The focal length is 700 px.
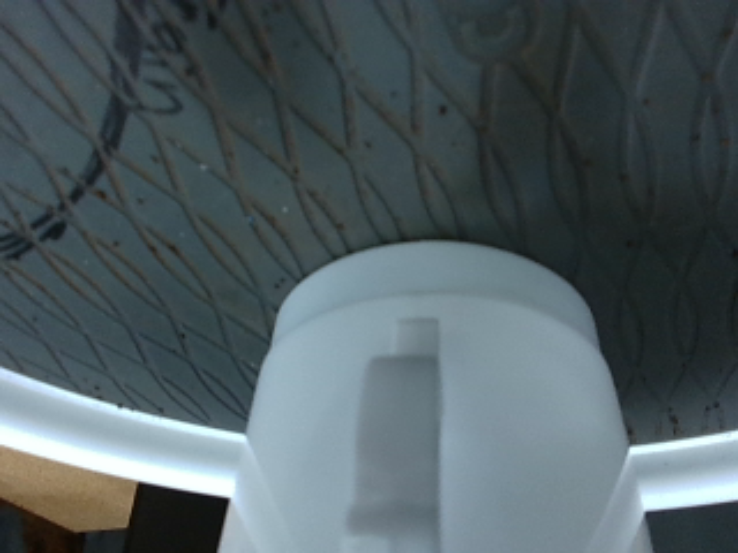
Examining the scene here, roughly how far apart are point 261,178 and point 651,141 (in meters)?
0.058

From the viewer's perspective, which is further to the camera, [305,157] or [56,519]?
[56,519]

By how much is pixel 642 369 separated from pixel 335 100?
0.294ft

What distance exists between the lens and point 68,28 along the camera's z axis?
0.293 ft

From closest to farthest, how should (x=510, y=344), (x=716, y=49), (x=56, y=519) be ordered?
(x=716, y=49) < (x=510, y=344) < (x=56, y=519)

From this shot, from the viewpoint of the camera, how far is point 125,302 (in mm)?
137

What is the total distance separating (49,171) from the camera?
0.111 meters

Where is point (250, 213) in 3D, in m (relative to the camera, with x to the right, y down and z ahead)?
(-0.022, -0.010, 0.116)

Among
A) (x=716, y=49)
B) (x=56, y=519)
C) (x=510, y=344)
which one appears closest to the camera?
(x=716, y=49)

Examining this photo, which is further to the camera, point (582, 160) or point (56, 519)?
point (56, 519)

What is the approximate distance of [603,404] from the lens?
11.4 centimetres

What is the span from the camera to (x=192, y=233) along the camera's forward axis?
4.76 inches

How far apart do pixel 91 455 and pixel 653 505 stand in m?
0.135

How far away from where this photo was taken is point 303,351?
11.7 cm

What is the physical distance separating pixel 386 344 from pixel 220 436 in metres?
0.084

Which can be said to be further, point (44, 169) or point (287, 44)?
point (44, 169)

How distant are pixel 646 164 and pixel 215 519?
0.447 metres

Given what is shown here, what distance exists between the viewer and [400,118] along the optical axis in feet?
0.326

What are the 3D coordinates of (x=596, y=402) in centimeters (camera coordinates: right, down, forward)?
(3.4, 2.0, 11.3)

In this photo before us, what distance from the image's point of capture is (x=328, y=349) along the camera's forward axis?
11.3 cm

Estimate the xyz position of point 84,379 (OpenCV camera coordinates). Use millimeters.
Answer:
(-66, 23, 159)

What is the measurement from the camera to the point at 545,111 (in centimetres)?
9.8

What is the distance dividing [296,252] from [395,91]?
39mm
